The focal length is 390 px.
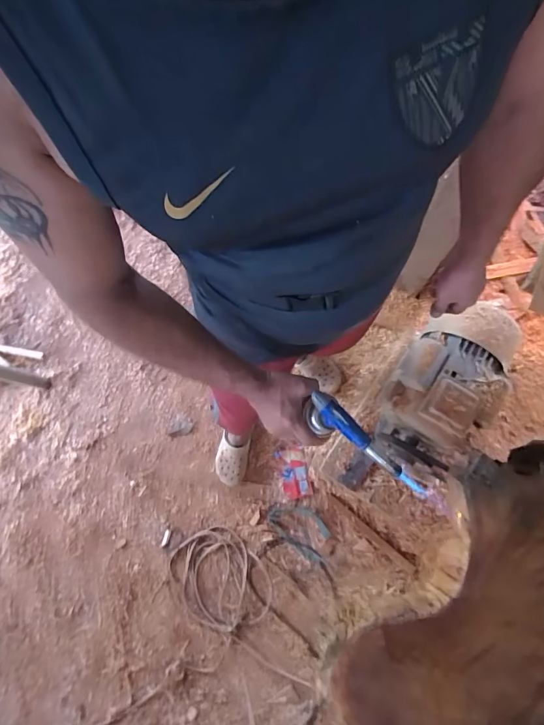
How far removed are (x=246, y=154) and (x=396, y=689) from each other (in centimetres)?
61.4

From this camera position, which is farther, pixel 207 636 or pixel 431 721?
pixel 207 636

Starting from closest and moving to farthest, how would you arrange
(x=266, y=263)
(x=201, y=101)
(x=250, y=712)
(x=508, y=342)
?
(x=201, y=101)
(x=266, y=263)
(x=508, y=342)
(x=250, y=712)

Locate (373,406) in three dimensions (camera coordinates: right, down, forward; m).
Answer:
(0.335, 0.146, 1.277)

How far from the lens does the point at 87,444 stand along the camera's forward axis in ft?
4.61

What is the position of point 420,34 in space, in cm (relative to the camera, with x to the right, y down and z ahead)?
(7.6, -16.8, 19.8)

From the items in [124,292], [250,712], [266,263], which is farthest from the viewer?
[250,712]

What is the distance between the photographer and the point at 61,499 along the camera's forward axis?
1360 millimetres

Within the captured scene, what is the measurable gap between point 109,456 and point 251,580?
2.154 ft

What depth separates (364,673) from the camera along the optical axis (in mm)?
486

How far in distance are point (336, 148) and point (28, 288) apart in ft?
5.36

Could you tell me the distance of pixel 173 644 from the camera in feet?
4.12

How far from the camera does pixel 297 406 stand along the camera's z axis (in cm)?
57.3

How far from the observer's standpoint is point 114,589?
1.30 metres

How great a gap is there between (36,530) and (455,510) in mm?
1373

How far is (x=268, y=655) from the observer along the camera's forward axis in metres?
1.24

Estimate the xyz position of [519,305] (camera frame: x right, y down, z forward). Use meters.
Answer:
(0.921, -0.212, 1.437)

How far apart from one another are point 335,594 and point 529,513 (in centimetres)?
92.0

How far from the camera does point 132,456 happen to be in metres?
1.39

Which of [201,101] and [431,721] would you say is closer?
[201,101]

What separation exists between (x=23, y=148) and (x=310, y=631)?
1.45 metres

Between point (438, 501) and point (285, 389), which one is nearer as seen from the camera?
point (285, 389)

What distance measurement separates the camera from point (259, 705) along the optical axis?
47.54 inches
